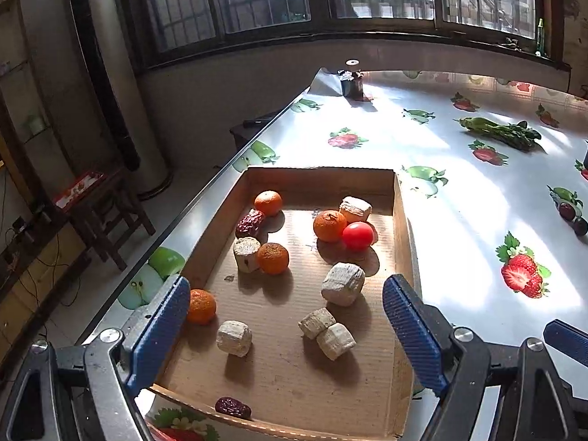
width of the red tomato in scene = 3.3 centimetres
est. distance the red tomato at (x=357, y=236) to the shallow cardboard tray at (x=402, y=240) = 4.6 centimetres
